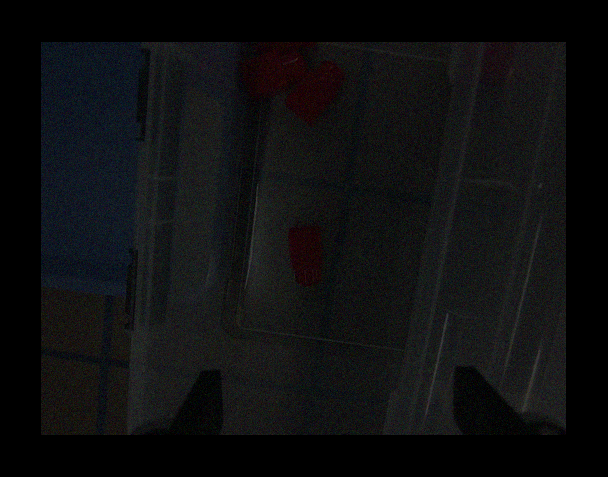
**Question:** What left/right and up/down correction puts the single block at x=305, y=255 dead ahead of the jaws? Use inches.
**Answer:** left 0.6; up 0.7

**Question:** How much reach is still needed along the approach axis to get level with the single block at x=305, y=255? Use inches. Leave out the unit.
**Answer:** 8.4

